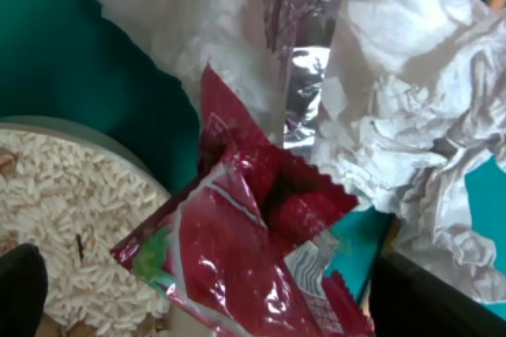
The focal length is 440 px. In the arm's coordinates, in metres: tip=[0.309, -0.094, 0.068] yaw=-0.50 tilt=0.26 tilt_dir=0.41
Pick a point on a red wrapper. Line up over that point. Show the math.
Red wrapper: at (206, 251)
Going straight down, the gripper lands at: (205, 268)
Offset right in the picture ≈ 0.000 m
Offset up in the picture ≈ 0.004 m
Picture right, in the arm's axes = (cos(yaw), sin(yaw)) = (cos(-0.50), sin(-0.50)) = (0.878, -0.479)
Picture up, in the arm's axes = (-sin(yaw), cos(yaw)) = (0.479, 0.878)
Move = offset right × picture right + offset up × picture up = 0.000 × (0.878, -0.479) + 0.004 × (0.479, 0.878) = (0.002, 0.004) m
Goal = tip + move = (0.309, -0.094) + (0.002, 0.004) = (0.311, -0.090) m
Length of the move = √(0.002² + 0.004²) = 0.004 m
Lined up to begin with (within 0.02 m)? 0.004 < 0.02, so yes
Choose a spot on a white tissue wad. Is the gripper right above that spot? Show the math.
White tissue wad: at (437, 103)
Going straight down, the gripper lands at: (205, 268)
Offset right in the picture ≈ 0.058 m
Offset up in the picture ≈ 0.033 m
Picture right, in the arm's axes = (cos(yaw), sin(yaw)) = (cos(-0.50), sin(-0.50)) = (0.878, -0.479)
Picture up, in the arm's axes = (-sin(yaw), cos(yaw)) = (0.479, 0.878)
Move = offset right × picture right + offset up × picture up = 0.058 × (0.878, -0.479) + 0.033 × (0.479, 0.878) = (0.067, 0.001) m
Goal = tip + move = (0.309, -0.094) + (0.067, 0.001) = (0.376, -0.093) m
Length of the move = √(0.067² + 0.001²) = 0.067 m
Lined up (within 0.02 m)? 0.067 ≥ 0.02, so no
